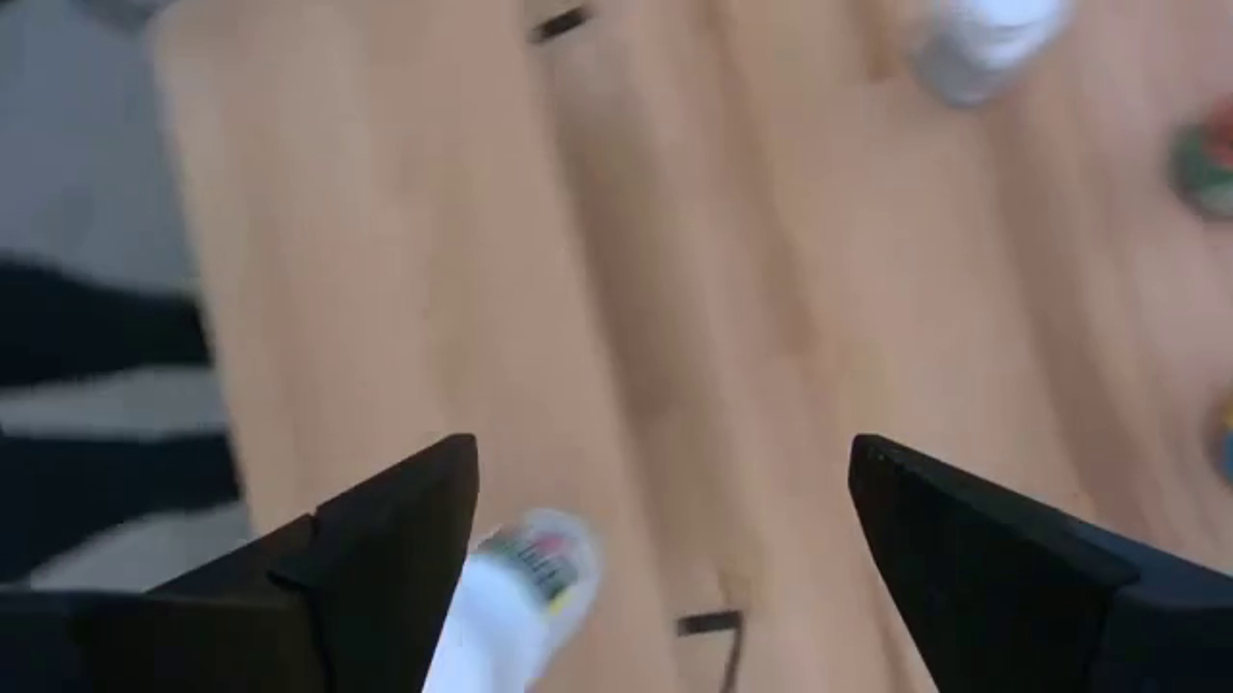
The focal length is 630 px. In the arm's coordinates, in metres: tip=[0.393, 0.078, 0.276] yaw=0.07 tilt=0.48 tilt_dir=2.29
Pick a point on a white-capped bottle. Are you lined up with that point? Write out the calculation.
White-capped bottle: at (987, 35)
Going straight down, the gripper lands at: (770, 387)
Error right in the picture ≈ 0.102 m
Error up in the picture ≈ 0.164 m
Picture right, in the arm's axes = (cos(yaw), sin(yaw)) = (cos(0.07), sin(0.07)) = (0.998, 0.070)
Picture up, in the arm's axes = (-sin(yaw), cos(yaw)) = (-0.070, 0.998)
Move = error right * picture right + error up * picture up = 0.102 * (0.998, 0.070) + 0.164 * (-0.070, 0.998) = (0.090, 0.171) m
New position = tip + move = (0.393, 0.078) + (0.090, 0.171) = (0.483, 0.249) m
Distance to move = sqrt(0.090^2 + 0.171^2) = 0.193 m
Lined up (within 0.02 m)? 0.193 >= 0.02, so no
